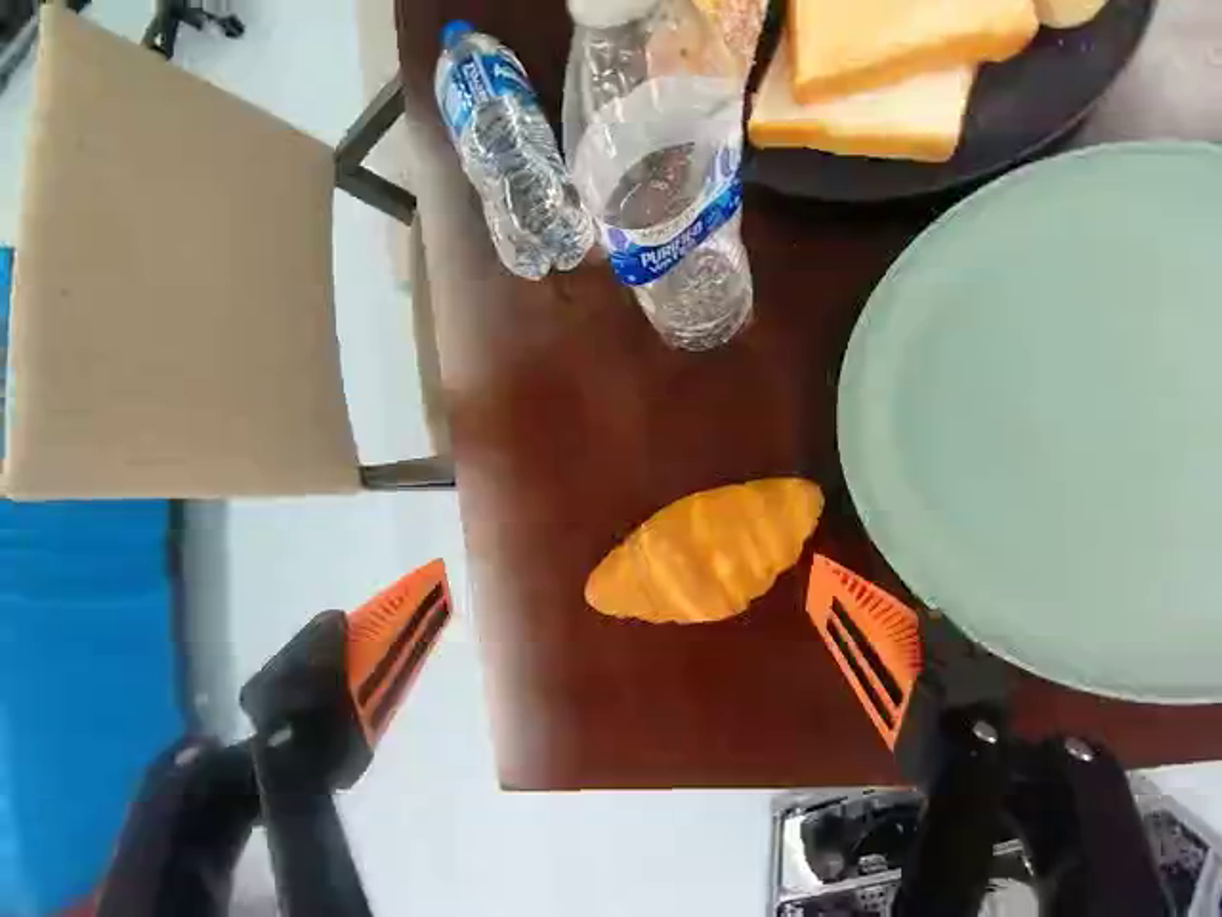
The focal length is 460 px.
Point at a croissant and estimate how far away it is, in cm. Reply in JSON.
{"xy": [707, 554], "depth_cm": 22.8}
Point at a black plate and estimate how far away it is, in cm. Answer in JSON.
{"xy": [1047, 100], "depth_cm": 22.2}
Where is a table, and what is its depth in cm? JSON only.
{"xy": [592, 730], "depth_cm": 28.4}
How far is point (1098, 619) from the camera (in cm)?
20.2
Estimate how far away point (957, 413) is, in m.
0.23
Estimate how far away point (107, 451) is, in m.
0.35
